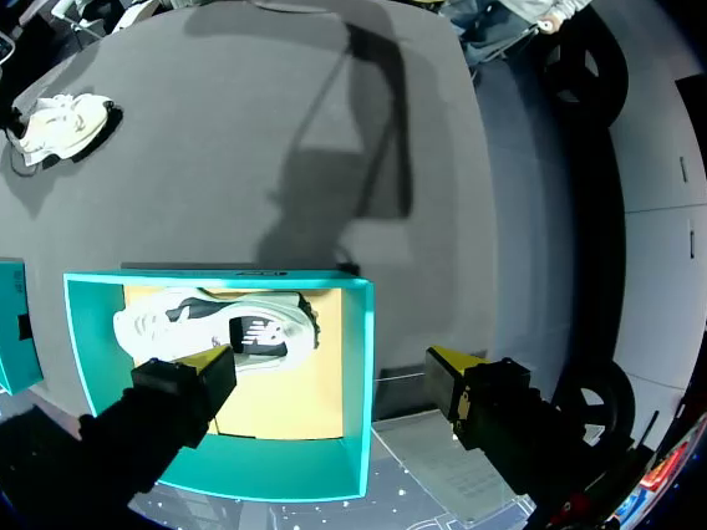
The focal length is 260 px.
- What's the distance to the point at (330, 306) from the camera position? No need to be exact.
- about 37 centimetres
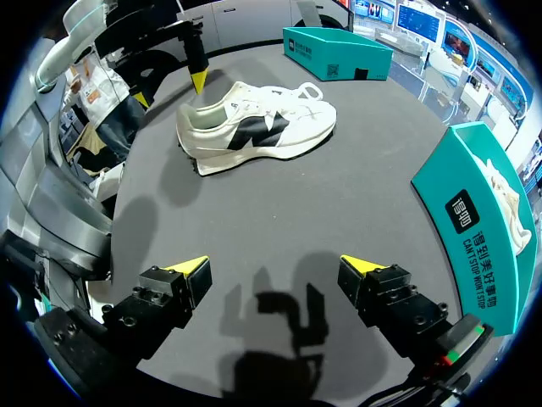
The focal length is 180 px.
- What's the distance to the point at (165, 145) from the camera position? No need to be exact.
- about 37 centimetres
